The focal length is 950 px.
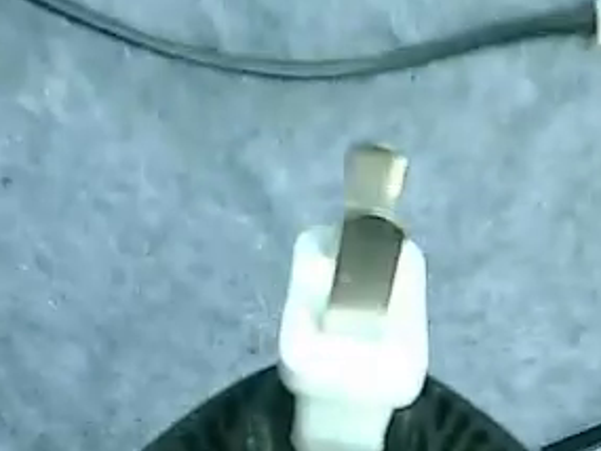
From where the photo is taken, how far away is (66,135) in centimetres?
19.4

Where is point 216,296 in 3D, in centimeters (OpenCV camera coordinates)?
(-1.8, 1.5, 20.6)

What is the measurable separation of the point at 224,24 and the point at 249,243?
4.6 cm

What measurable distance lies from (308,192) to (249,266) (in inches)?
0.84

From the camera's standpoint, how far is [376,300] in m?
0.10

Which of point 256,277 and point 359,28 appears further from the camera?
point 256,277

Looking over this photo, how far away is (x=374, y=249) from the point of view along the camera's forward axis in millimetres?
102

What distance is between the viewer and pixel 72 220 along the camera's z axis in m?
0.20

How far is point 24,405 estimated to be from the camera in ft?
0.73

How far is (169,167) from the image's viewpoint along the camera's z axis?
0.20 metres

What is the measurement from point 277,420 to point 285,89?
8.6 cm

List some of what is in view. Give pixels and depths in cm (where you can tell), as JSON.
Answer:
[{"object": "white two-prong plug", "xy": [353, 315], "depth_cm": 10.5}, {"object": "black cord", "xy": [233, 62]}]

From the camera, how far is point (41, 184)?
19.9 cm

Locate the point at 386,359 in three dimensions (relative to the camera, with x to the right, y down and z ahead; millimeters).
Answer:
(10, 15, 106)

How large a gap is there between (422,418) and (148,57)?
0.10 m

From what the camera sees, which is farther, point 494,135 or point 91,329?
point 91,329

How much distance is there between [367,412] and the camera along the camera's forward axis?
0.11 metres

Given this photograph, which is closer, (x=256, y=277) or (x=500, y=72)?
(x=500, y=72)
